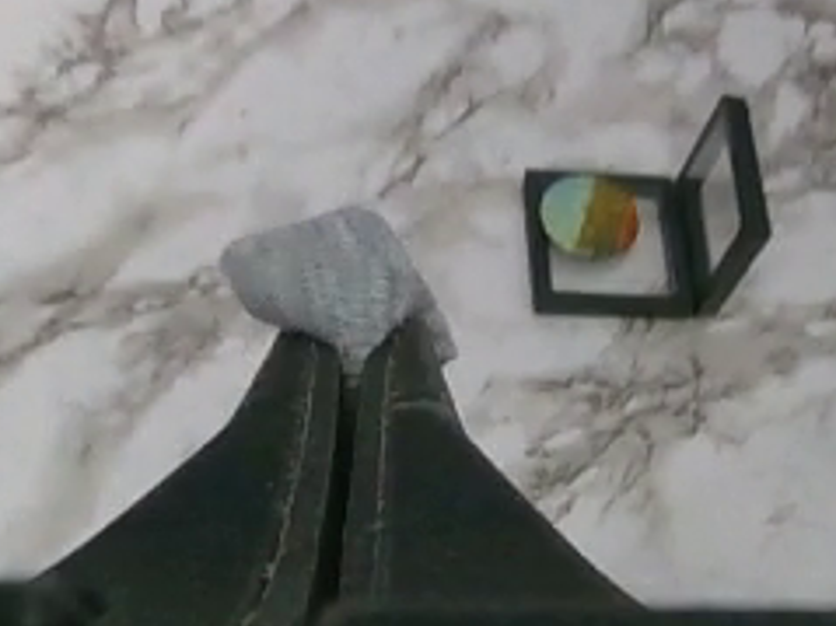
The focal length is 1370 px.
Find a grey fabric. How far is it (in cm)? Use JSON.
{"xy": [330, 278], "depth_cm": 13.7}
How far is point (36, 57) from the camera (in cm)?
62.4
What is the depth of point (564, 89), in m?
0.66
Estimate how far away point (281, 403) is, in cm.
11.6
